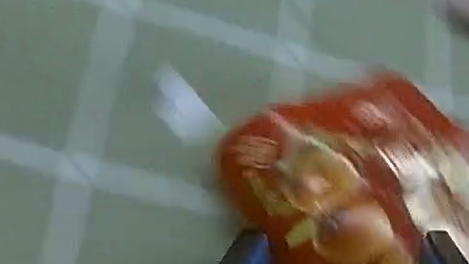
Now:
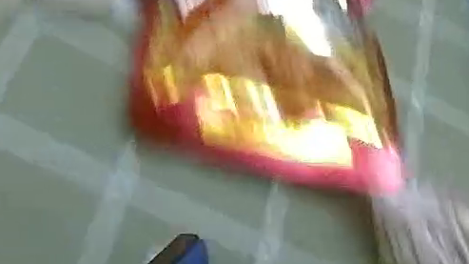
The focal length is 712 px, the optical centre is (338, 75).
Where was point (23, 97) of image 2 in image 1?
out of view
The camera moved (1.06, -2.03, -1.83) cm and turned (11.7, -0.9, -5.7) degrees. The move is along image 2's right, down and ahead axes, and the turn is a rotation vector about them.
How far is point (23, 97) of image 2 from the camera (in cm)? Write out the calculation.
Match in image 1: out of view, so can't triangulate
Estimated depth ≈ 20.6 cm
